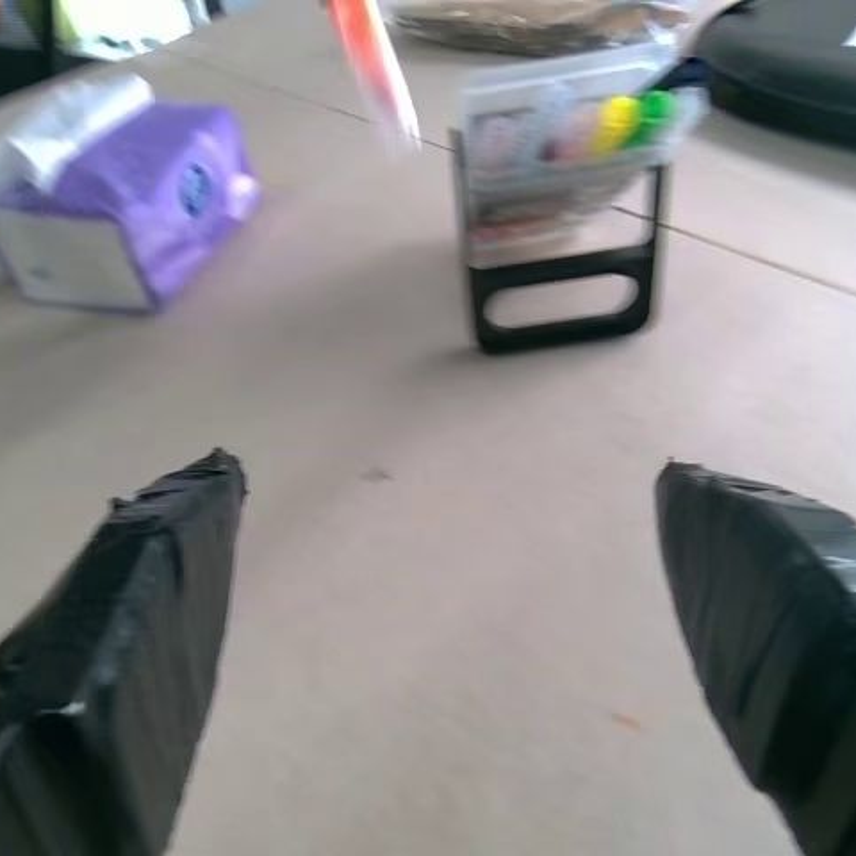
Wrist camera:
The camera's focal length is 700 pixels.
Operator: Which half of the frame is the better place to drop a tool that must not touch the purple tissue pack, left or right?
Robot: right
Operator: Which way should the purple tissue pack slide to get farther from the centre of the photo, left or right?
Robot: left
